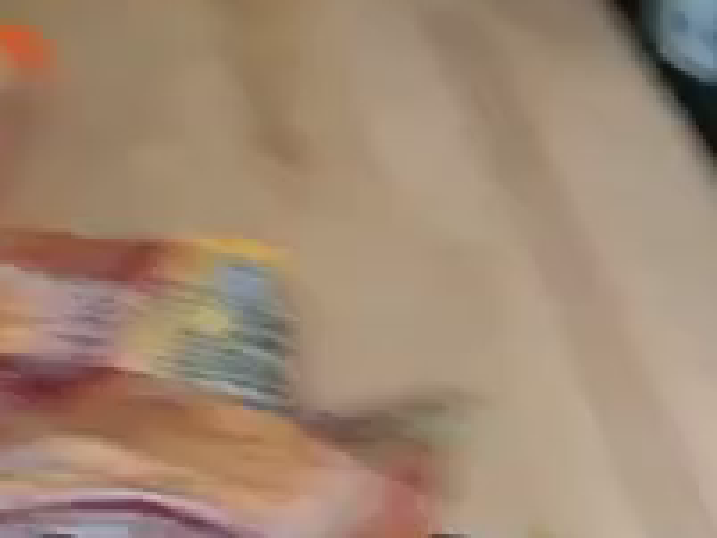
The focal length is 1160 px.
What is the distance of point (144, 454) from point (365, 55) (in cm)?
31.3

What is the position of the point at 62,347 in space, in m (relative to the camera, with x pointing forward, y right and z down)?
(0.292, -0.077, 0.020)

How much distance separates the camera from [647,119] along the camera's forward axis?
20.94 inches

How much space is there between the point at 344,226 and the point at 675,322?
121 mm

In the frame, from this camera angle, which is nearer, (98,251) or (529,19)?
(98,251)

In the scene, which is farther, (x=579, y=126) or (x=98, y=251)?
(x=579, y=126)

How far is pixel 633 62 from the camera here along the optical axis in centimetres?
56.6

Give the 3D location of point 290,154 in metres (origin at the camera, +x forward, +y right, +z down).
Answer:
(0.454, -0.028, -0.044)

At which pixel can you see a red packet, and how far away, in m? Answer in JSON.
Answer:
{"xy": [165, 529], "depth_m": 0.230}

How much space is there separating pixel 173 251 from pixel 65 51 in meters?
0.172

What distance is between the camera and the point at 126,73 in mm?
469

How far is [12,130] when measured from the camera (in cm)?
42.6

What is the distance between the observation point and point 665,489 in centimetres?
37.4

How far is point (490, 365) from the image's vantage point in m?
0.395

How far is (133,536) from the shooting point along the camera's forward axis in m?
0.228

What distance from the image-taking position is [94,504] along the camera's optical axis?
0.754 feet
